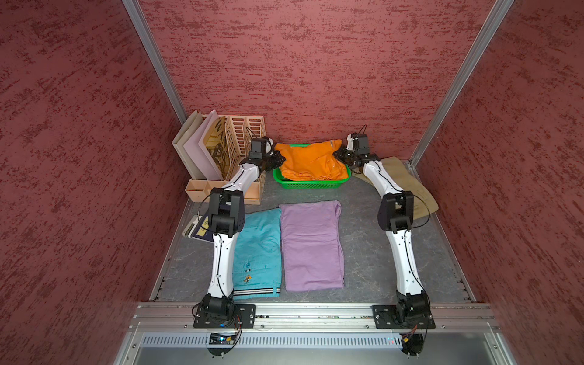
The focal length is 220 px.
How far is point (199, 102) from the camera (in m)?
0.994
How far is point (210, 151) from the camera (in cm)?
94.3
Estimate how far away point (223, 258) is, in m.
0.644
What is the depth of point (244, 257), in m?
0.865
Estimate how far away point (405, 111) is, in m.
1.031
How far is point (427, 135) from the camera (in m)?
1.099
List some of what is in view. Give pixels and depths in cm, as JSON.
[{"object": "teal folded shorts", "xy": [257, 271], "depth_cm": 82.3}, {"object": "grey folder", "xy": [178, 143], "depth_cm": 86.8}, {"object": "lilac folder", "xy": [207, 169], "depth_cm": 97.5}, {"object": "brown patterned book", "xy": [215, 143], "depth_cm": 99.8}]
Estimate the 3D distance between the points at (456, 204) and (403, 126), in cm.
43.4
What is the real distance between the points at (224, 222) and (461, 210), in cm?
92.9
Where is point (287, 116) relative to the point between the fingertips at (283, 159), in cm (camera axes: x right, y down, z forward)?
1.7, -20.5, -0.7
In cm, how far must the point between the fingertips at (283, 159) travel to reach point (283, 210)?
24.6
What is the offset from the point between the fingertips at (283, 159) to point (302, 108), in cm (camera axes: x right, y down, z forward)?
9.0, -23.0, -4.9
